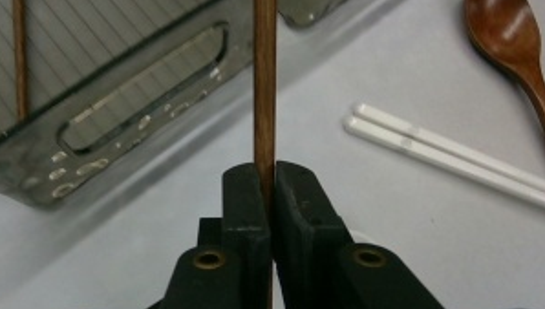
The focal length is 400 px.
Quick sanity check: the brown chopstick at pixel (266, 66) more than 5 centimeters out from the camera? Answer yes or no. yes
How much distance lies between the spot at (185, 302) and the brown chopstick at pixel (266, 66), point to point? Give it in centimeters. about 5.2 centimeters
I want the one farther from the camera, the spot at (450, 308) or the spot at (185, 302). the spot at (450, 308)
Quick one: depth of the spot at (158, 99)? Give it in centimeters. about 18.0 centimeters
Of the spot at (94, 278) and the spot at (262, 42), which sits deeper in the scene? the spot at (94, 278)
